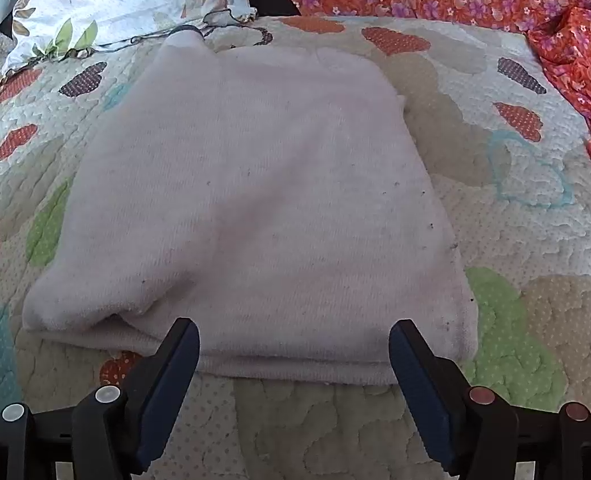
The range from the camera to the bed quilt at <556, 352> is 6.1 inches.
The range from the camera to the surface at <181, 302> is 5.7 inches.
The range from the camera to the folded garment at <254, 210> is 6.5 inches.
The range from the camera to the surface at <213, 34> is 15.8 inches.
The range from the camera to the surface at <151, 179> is 6.4 inches.
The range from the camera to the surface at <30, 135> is 11.8 inches.
